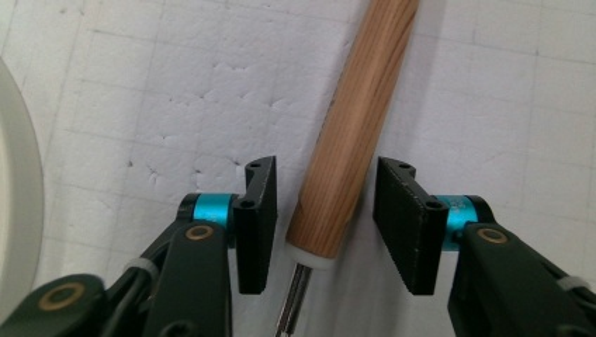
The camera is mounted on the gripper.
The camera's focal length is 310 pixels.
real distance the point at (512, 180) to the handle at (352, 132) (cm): 6.5
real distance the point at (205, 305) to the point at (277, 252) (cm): 6.0
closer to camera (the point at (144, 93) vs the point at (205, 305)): point at (205, 305)
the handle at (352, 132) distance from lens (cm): 9.1
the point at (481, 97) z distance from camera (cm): 11.2
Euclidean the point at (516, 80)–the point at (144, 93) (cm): 13.8
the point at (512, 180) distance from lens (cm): 10.9
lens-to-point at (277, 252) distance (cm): 10.7
